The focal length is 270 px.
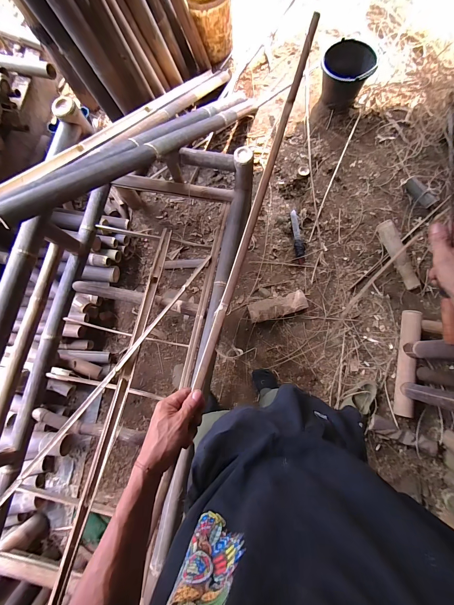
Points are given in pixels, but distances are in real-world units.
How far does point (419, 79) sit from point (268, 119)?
0.78 metres

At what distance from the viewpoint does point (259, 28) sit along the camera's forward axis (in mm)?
1603

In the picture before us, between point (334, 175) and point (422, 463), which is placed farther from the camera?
point (334, 175)

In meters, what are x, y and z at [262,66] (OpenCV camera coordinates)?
(0.213, -1.401, 1.589)

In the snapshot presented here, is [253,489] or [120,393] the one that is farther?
[120,393]

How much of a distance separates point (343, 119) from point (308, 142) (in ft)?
0.77

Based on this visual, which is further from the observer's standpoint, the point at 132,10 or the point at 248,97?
the point at 248,97

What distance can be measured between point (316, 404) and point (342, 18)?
2.17 metres

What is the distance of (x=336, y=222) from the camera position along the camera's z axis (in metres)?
1.41

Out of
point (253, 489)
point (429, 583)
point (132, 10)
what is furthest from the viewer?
point (132, 10)

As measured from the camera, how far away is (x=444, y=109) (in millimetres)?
1329

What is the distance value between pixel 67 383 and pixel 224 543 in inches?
44.76

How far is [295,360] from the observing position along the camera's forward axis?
1303 mm

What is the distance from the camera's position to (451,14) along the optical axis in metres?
1.38

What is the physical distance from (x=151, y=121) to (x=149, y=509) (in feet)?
4.27

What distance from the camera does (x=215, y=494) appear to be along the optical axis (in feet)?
1.11

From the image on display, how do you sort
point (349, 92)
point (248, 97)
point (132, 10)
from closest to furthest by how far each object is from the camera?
point (132, 10) → point (349, 92) → point (248, 97)

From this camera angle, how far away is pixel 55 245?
1.00 m

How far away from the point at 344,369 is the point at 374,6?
197.9 cm

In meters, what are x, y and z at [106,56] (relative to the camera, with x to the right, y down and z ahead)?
(-0.490, -1.004, 1.094)

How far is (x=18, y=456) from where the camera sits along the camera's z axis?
3.180 feet

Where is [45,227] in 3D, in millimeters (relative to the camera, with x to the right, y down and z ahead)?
(-627, -260, 928)

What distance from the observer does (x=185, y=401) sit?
419 mm
